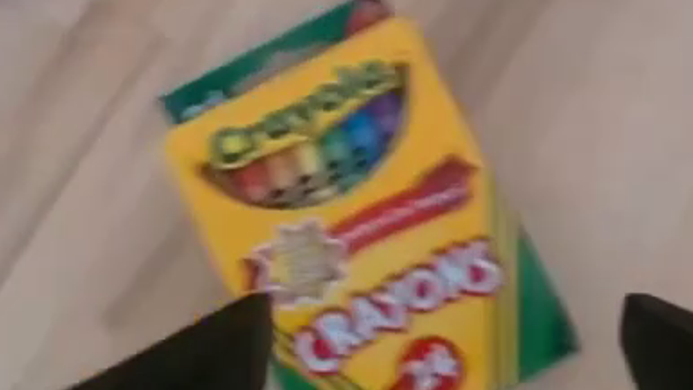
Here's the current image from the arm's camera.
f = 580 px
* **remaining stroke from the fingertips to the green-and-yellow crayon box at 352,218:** 33 mm
